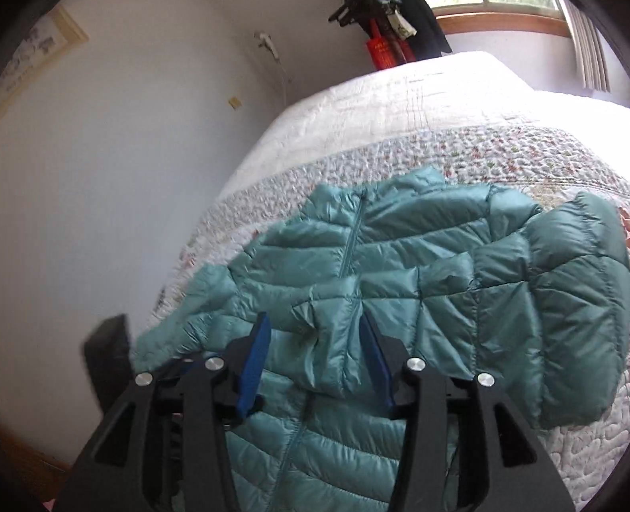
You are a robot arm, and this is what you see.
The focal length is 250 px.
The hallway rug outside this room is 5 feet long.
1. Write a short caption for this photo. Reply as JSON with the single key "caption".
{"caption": "Two black grippers with blue tips over a teal puffer jacket on a bed"}
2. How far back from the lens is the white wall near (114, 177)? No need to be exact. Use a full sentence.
The camera's distance to the white wall near (114, 177) comes out to 86cm.
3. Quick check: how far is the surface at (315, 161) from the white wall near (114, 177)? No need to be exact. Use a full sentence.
The distance of the surface at (315, 161) from the white wall near (114, 177) is about 106cm.
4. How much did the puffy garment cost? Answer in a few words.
Can't tell from the photo.
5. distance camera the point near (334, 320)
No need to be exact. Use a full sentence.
The point near (334, 320) lies at roughly 22cm from the camera.
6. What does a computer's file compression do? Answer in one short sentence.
It encodes data so that it takes up less storage space.
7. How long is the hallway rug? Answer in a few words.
5 feet.
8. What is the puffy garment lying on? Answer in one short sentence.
It is lying on a bed with a patterned quilt.
